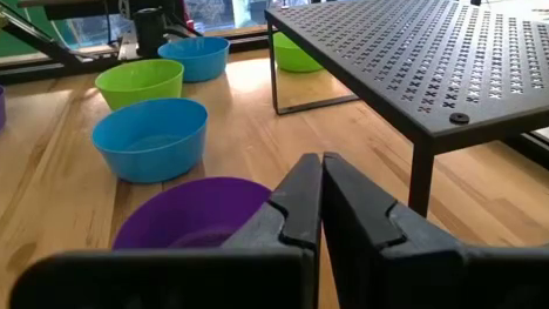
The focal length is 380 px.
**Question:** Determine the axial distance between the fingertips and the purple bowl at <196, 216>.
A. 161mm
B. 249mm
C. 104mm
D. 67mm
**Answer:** A. 161mm

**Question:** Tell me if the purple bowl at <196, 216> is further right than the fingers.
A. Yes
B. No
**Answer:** B. No

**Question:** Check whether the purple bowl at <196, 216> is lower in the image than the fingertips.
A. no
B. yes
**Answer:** B. yes

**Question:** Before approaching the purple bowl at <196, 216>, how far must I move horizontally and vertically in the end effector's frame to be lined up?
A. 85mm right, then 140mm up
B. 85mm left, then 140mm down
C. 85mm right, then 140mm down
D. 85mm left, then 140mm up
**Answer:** B. 85mm left, then 140mm down

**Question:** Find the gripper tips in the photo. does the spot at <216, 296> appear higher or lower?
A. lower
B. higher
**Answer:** A. lower

